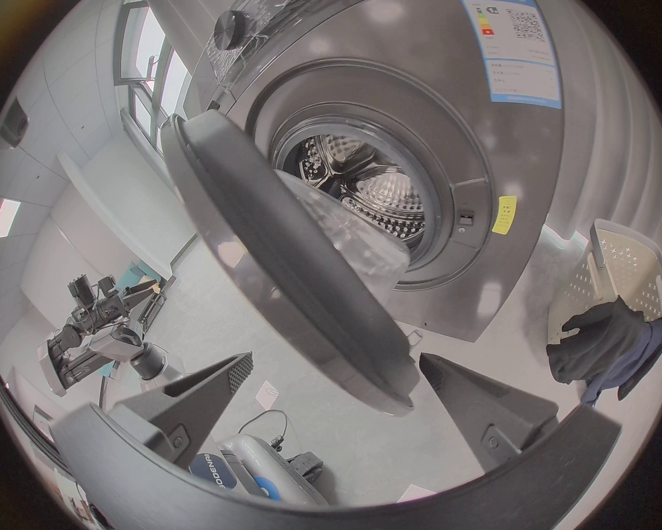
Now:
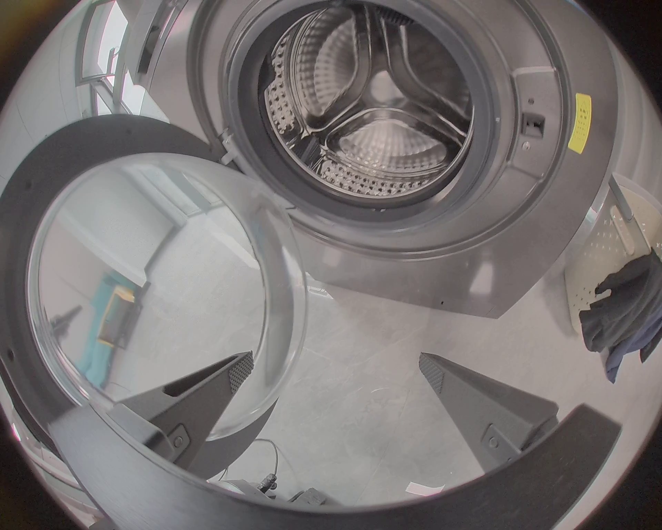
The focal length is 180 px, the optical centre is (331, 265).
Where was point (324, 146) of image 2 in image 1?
[344, 186]
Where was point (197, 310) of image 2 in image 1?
[221, 308]
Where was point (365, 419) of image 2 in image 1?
[355, 411]
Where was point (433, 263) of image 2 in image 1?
[413, 294]
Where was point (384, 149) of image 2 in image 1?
[394, 191]
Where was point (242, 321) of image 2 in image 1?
[263, 322]
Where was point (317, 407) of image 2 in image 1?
[318, 397]
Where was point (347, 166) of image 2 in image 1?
[361, 203]
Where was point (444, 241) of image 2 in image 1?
[417, 280]
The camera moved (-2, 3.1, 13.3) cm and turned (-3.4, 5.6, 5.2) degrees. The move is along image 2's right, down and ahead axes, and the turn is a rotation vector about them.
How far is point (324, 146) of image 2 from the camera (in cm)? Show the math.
In image 1: (344, 186)
Lens distortion: too large to triangulate
Estimated depth ≈ 48.6 cm
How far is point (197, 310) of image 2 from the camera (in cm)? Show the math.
In image 1: (221, 308)
Lens distortion: too large to triangulate
Estimated depth ≈ 96.2 cm
